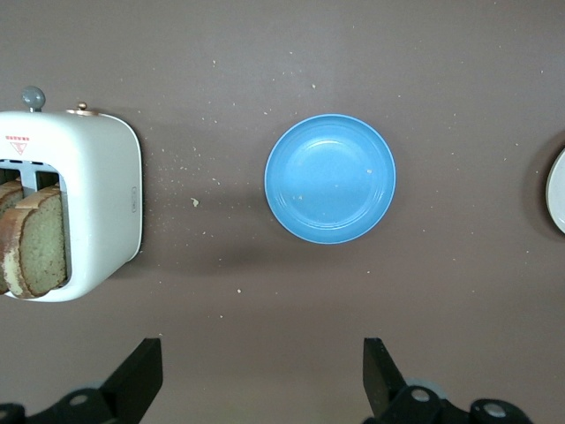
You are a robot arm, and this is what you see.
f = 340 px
Camera distance of the white toaster at column 97, row 203 (mm)?
Answer: 398 millimetres
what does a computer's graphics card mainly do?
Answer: it renders images and video for display on the screen.
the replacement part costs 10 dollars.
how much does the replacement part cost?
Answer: 10 dollars
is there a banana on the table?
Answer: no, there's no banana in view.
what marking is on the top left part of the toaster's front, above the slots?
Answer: a small red triangle with red text
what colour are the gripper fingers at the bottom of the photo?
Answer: black
